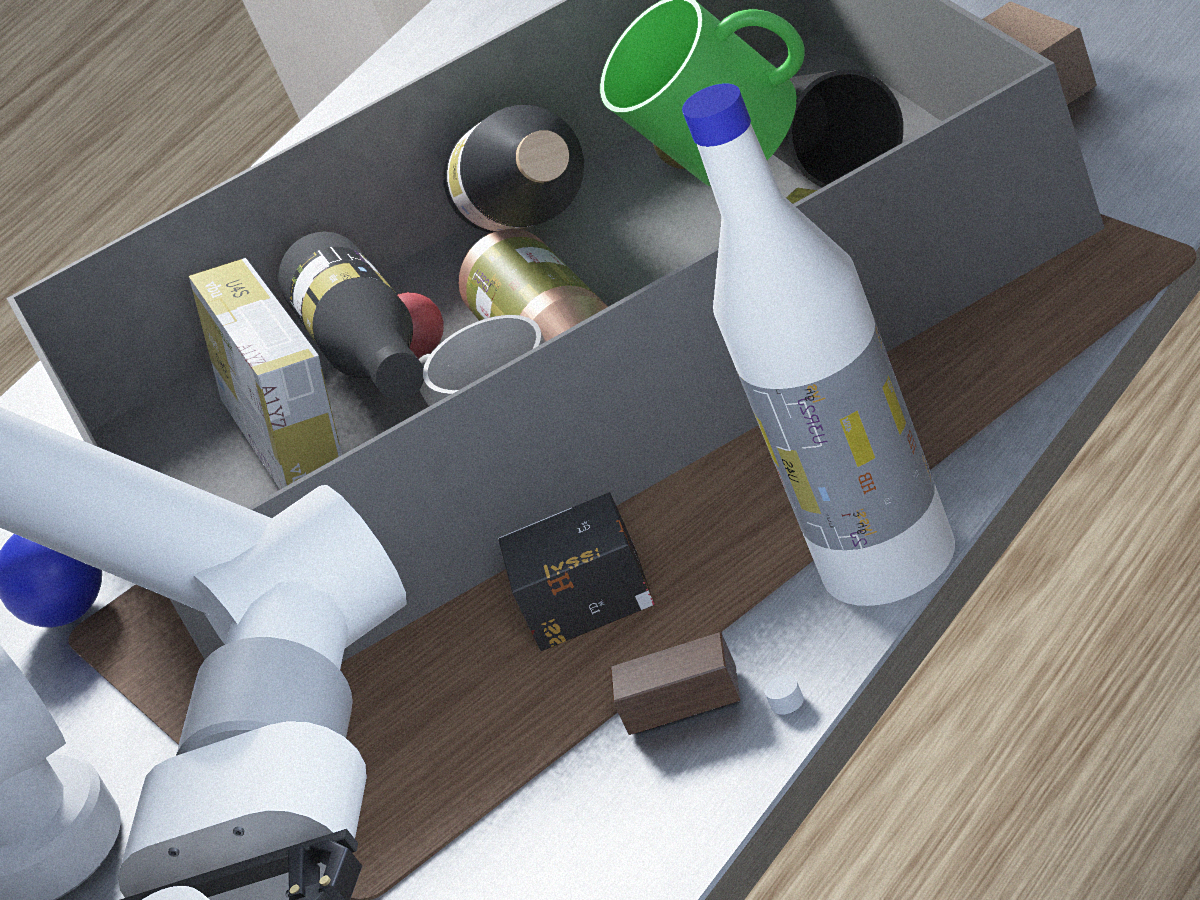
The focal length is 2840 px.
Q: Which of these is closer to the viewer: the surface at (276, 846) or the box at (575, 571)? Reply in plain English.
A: It looks like the surface at (276, 846) is nearer.
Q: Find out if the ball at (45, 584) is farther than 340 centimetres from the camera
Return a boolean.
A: false
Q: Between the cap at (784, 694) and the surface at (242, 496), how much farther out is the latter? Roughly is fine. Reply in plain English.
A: Something like 36 centimetres.
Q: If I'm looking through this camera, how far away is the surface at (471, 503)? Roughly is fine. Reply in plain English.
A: Depth: 165 centimetres.
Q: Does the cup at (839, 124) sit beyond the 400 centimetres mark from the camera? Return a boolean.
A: false
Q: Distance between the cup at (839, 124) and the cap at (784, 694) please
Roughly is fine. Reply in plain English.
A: Just about 55 centimetres.
